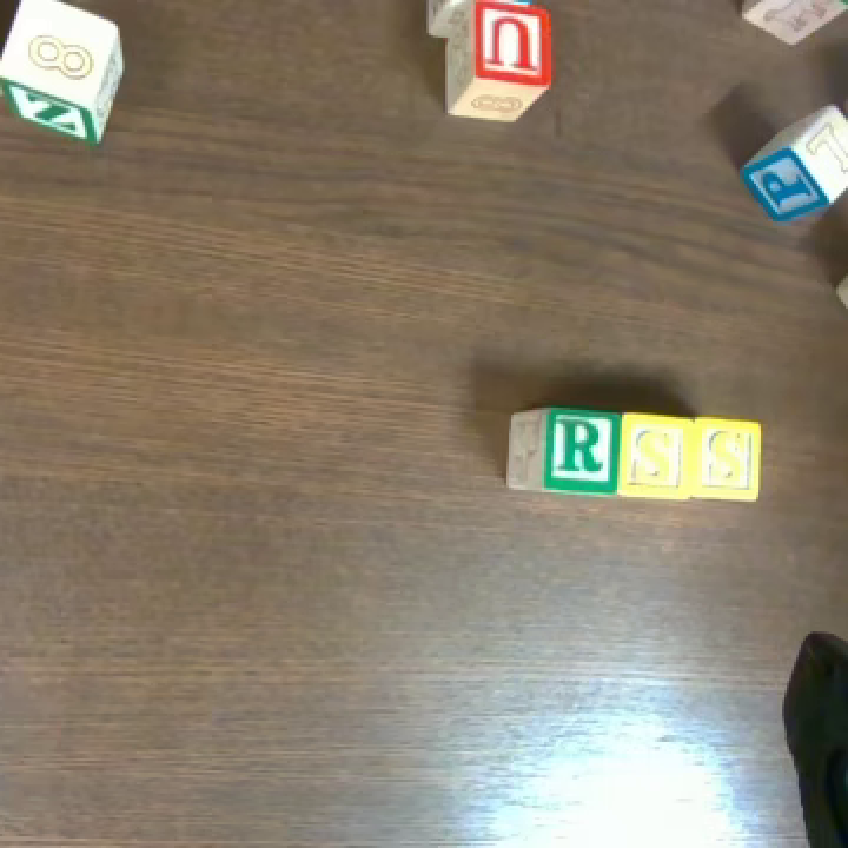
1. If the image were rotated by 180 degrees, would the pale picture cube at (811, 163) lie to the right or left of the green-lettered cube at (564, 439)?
Left
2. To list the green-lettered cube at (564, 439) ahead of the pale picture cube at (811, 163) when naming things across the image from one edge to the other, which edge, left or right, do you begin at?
Left
